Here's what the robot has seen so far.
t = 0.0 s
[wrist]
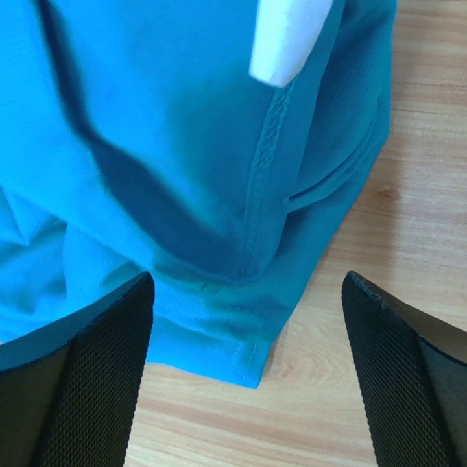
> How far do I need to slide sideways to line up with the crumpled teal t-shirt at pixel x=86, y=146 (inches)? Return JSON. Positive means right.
{"right_in": -2.4}
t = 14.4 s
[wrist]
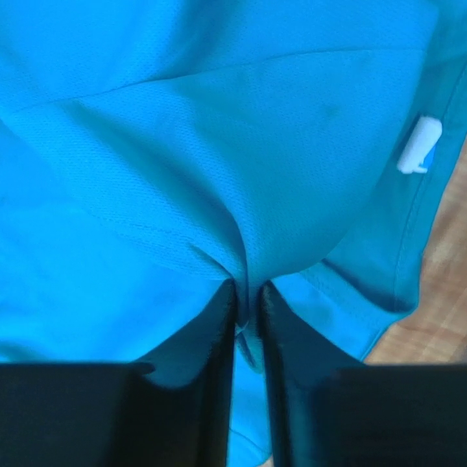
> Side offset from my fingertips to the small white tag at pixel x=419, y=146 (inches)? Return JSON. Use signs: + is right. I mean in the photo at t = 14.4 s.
{"right_in": 3.0}
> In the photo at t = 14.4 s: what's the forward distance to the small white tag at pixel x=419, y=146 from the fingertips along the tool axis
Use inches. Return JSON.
{"result_in": 2.7}
